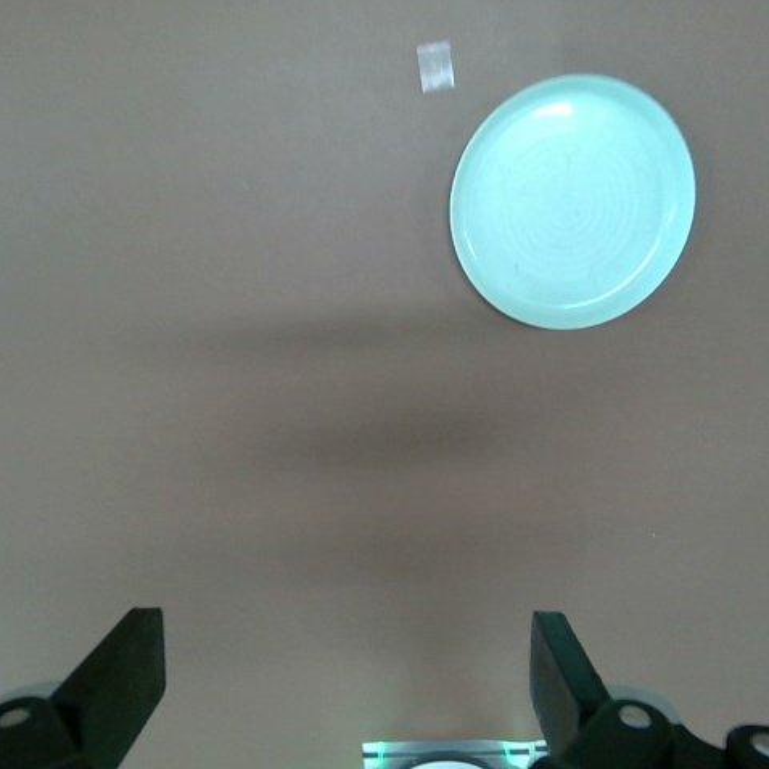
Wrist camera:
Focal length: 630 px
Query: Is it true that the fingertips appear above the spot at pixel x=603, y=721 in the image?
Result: yes
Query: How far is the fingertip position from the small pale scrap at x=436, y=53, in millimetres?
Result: roughly 422 millimetres
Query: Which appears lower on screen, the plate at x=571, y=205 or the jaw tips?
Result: the jaw tips
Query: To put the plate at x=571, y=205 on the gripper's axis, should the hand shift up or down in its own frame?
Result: up
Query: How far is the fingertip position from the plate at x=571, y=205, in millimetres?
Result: roughly 406 millimetres
